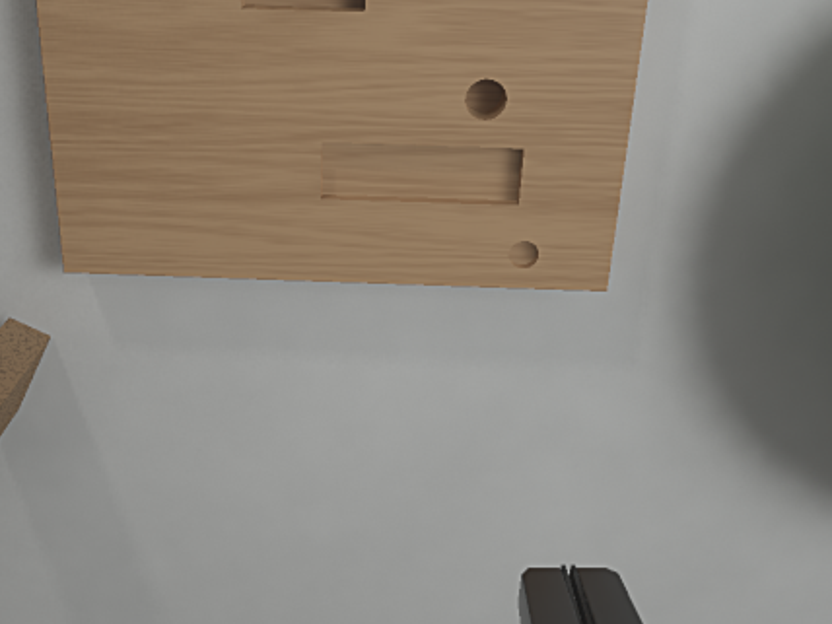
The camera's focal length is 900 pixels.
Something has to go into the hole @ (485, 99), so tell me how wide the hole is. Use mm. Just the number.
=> 13
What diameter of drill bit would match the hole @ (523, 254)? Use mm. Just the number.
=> 10
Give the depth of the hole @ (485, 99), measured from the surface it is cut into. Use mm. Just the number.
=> 11
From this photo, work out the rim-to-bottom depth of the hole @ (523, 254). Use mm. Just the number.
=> 3
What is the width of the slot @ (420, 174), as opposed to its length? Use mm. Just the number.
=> 19
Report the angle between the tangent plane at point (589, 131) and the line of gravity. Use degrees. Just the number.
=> 90
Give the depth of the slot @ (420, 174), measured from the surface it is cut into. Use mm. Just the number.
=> 5
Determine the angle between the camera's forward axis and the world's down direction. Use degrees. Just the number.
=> 27
